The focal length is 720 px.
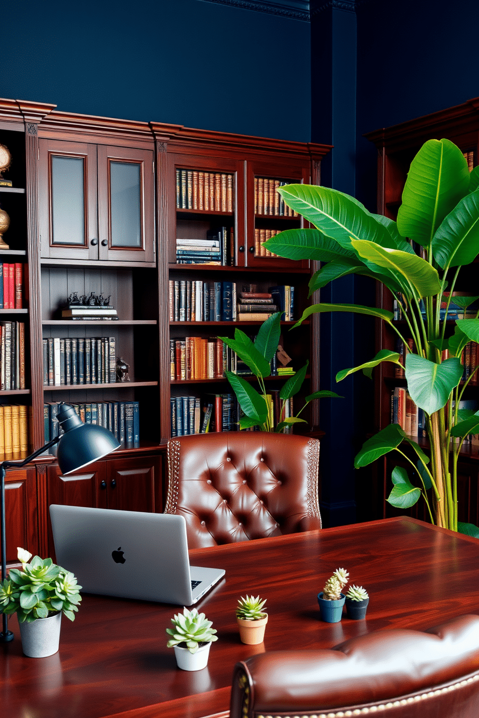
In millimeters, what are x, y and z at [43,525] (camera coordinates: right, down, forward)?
(-950, 805, 3461)

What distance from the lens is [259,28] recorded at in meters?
4.43

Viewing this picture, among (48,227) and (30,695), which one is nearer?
(30,695)

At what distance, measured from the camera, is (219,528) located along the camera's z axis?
2.36 m

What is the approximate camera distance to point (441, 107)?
12.9 feet

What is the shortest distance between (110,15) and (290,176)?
1325 mm

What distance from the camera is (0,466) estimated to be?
146cm

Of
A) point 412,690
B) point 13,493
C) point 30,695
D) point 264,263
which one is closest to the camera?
point 412,690

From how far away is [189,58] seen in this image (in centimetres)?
421

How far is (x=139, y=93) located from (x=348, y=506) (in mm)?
2775

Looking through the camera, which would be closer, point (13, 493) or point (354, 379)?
point (13, 493)

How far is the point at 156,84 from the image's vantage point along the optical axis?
4.11m

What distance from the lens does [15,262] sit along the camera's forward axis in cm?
355

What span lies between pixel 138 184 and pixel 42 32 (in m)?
1.00

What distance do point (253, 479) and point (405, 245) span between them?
115cm

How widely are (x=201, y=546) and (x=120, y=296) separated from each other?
1.97 m

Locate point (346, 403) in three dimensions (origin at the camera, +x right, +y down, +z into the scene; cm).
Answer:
(67, 28, 449)

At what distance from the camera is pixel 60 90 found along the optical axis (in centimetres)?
387

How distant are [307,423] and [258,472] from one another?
1787 millimetres

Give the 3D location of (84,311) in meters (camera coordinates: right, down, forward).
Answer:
(-0.79, -0.24, 3.65)

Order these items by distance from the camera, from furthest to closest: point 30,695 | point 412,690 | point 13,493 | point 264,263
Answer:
point 264,263 → point 13,493 → point 30,695 → point 412,690

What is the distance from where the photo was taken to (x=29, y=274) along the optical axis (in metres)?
3.42
